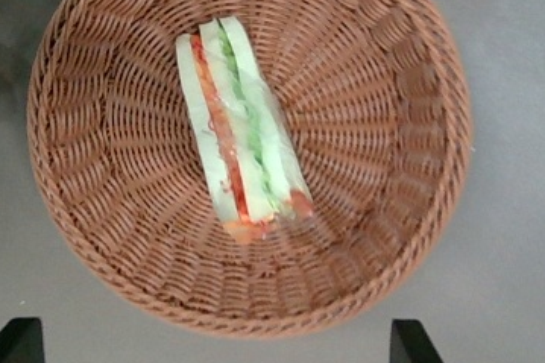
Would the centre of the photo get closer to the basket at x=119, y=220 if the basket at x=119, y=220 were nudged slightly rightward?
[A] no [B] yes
[B]
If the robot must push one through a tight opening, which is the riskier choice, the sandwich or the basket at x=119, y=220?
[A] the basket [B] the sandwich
[A]
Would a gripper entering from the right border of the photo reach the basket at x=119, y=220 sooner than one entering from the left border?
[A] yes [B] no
[B]
